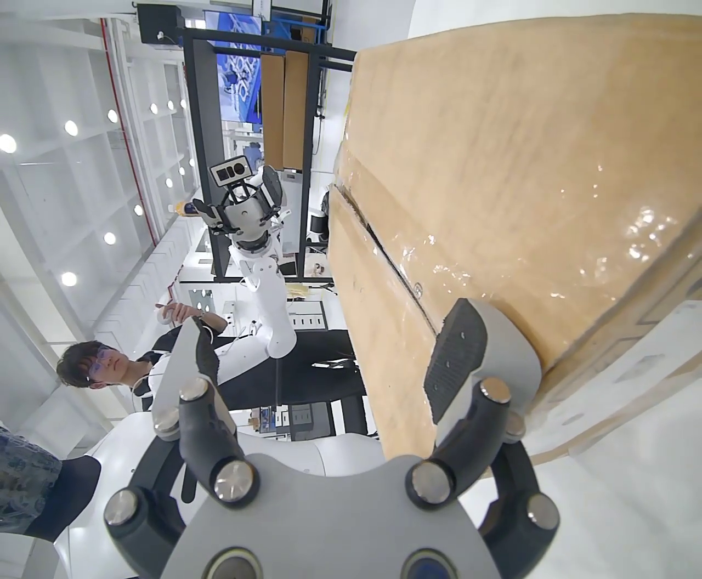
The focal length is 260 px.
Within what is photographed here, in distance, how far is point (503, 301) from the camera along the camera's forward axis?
8.6 cm

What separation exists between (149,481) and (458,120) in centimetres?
15.4

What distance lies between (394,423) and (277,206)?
33.8cm

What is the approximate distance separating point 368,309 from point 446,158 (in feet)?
0.49

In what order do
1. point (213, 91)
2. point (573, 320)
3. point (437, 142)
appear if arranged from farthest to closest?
point (213, 91) → point (437, 142) → point (573, 320)

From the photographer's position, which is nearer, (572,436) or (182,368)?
(182,368)

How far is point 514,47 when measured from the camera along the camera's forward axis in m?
0.07

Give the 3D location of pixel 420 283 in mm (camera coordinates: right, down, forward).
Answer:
(40, -2, 141)

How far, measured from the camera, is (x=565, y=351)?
0.07 m

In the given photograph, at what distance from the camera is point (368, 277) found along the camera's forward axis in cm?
23.1

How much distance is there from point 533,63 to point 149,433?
607 millimetres

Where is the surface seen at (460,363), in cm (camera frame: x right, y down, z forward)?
(3.5, 2.2, 8.0)

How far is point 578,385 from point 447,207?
0.08 m

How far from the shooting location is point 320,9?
3.16 meters

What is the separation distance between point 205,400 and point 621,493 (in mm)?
290

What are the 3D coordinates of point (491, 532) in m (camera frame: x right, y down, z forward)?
(0.035, 0.058, 0.061)

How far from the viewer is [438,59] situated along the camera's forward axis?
0.11m

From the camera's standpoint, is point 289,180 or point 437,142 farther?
point 289,180

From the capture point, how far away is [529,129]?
0.235ft

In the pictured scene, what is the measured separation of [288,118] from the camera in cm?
79.3

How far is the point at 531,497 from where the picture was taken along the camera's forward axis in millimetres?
62

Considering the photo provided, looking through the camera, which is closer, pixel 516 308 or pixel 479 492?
pixel 516 308

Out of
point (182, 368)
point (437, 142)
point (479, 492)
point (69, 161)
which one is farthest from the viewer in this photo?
point (69, 161)
